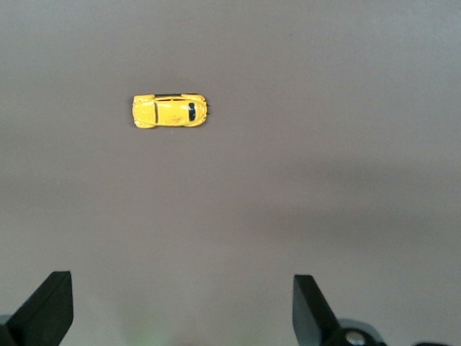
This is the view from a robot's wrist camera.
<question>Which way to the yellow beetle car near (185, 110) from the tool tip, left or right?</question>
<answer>Left</answer>
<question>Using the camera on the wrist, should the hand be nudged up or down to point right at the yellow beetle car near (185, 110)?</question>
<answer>Up</answer>
